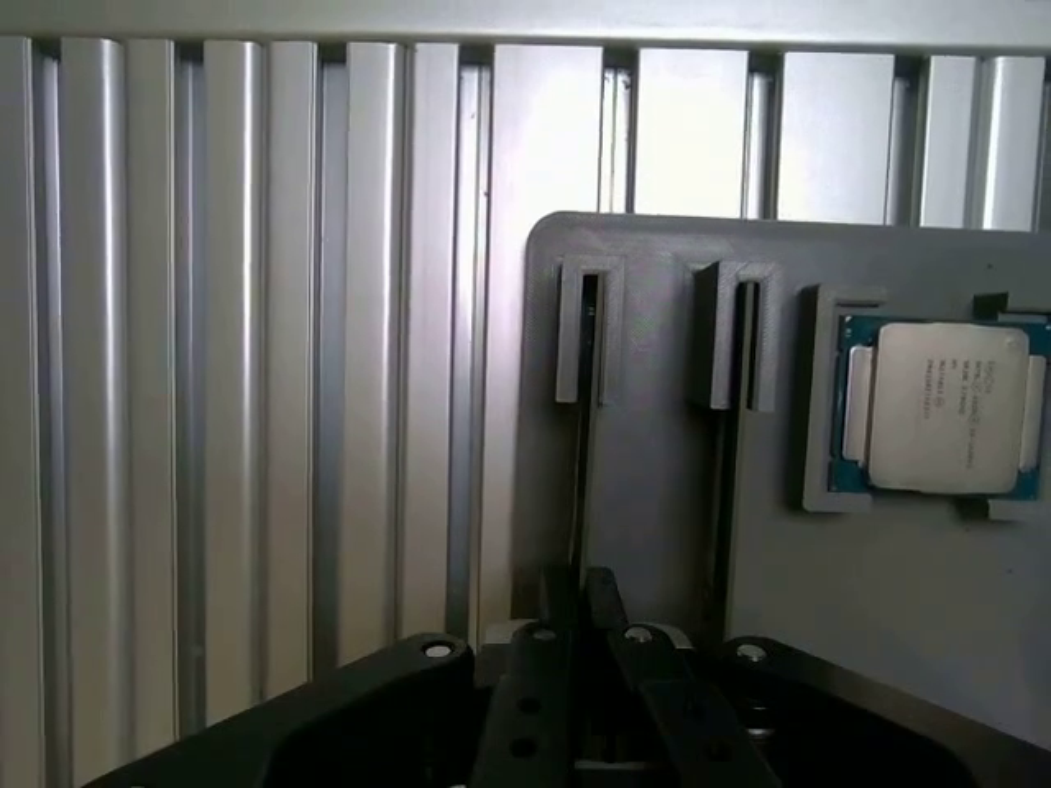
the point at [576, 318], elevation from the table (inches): 1.0
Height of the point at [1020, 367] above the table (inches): 0.9
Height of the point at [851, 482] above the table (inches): 0.7
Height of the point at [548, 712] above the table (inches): 3.9
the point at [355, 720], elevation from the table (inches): 3.8
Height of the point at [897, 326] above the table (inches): 0.9
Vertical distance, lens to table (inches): 7.2
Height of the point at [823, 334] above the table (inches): 0.8
